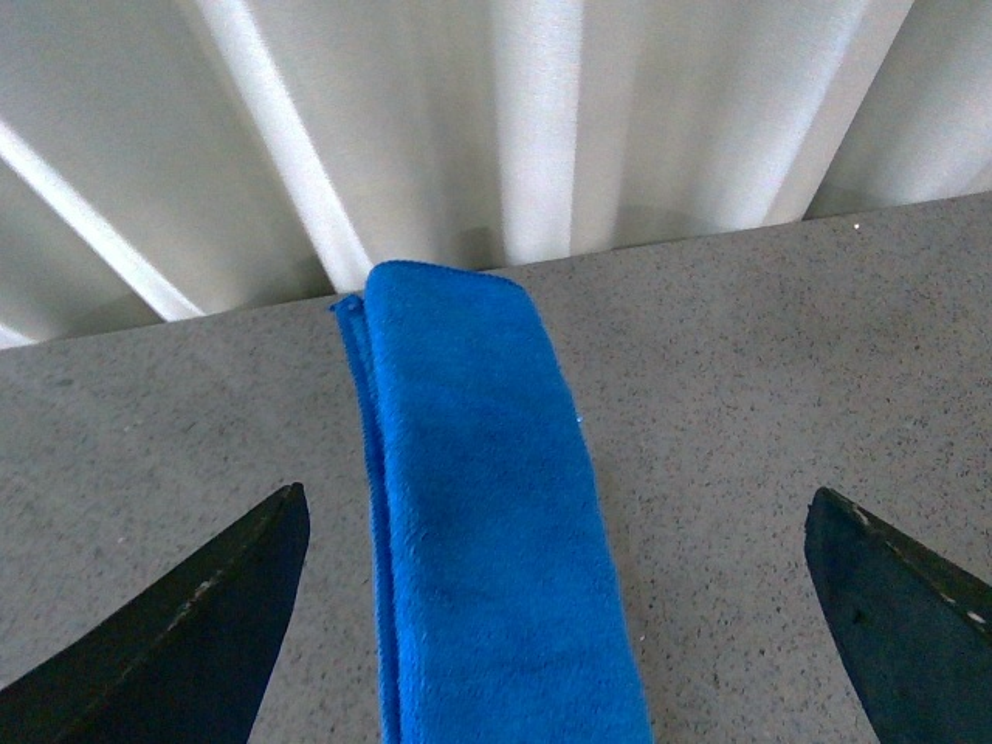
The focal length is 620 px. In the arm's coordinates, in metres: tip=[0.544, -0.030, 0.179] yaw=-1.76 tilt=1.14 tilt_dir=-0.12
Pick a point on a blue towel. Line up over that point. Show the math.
Blue towel: pixel (504, 647)
Where the gripper would land: (568, 670)
Error right in the image: about -0.021 m
Error up in the image: about 0.005 m
Image right, in the arm's axes = (cos(yaw), sin(yaw)) = (cos(-1.76), sin(-1.76)) = (-0.188, -0.982)
Image up, in the arm's axes = (-sin(yaw), cos(yaw)) = (0.982, -0.188)
Move = error right * image right + error up * image up = -0.021 * (-0.188, -0.982) + 0.005 * (0.982, -0.188) = (0.009, 0.020) m
New position = tip + move = (0.544, -0.030) + (0.009, 0.020) = (0.553, -0.010) m
Length of the move = sqrt(0.009^2 + 0.020^2) = 0.022 m
Lined up before moving (within 0.02 m)? 0.022 >= 0.02, so no
